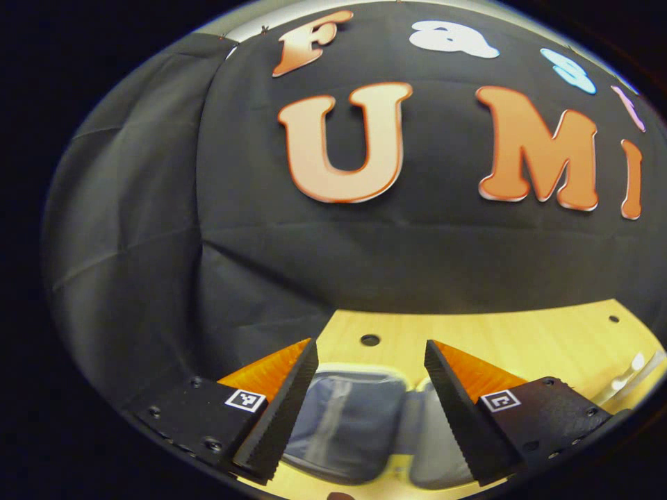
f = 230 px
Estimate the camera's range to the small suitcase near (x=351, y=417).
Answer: 28.5 cm
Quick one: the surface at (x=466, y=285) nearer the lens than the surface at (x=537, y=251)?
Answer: no
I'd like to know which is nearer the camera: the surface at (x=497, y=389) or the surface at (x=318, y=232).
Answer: the surface at (x=497, y=389)
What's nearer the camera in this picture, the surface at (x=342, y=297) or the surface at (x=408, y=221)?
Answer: the surface at (x=408, y=221)
